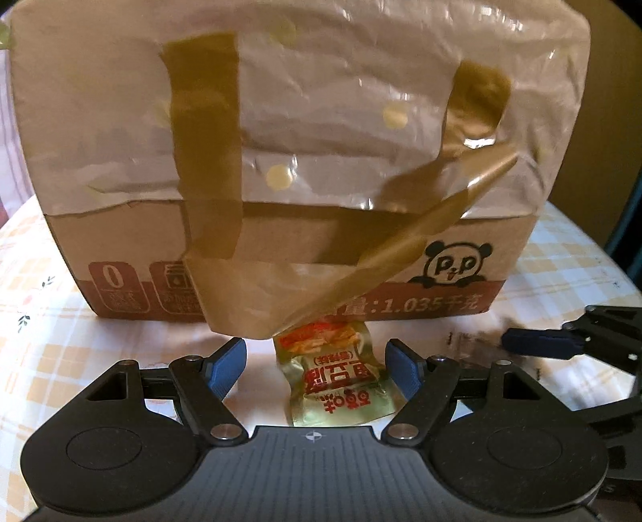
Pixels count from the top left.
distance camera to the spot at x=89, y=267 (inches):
6
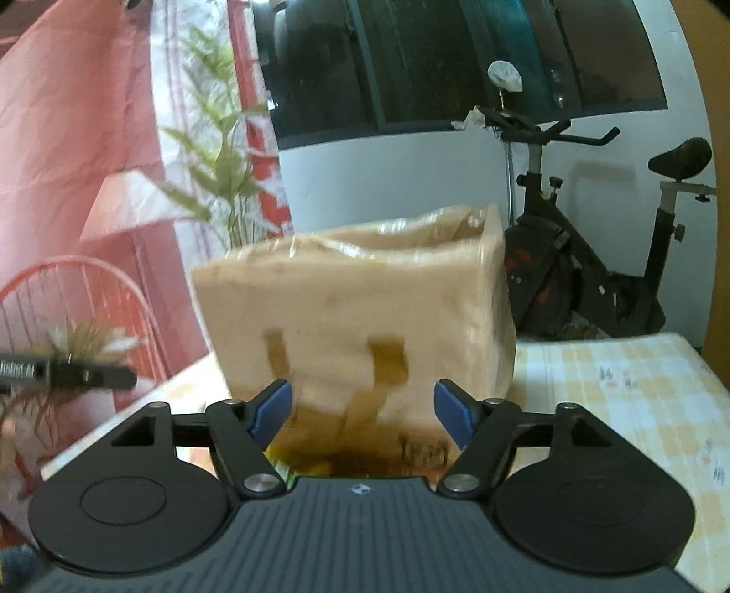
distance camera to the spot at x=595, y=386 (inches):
14
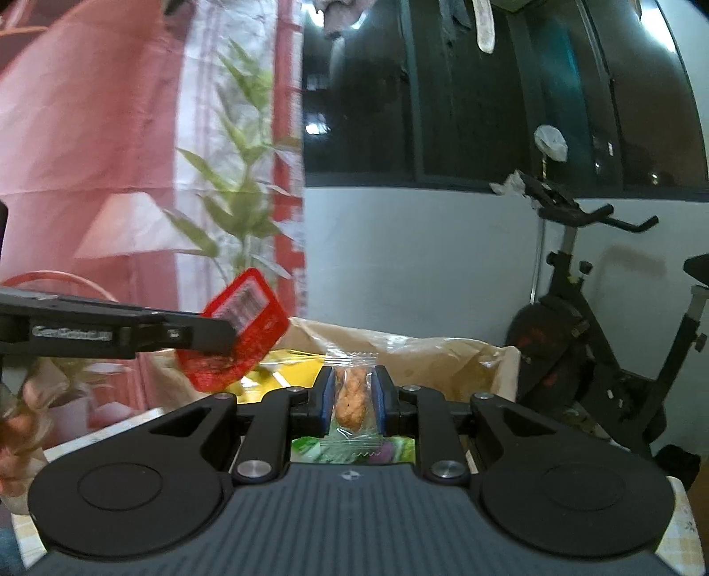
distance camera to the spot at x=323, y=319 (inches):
49
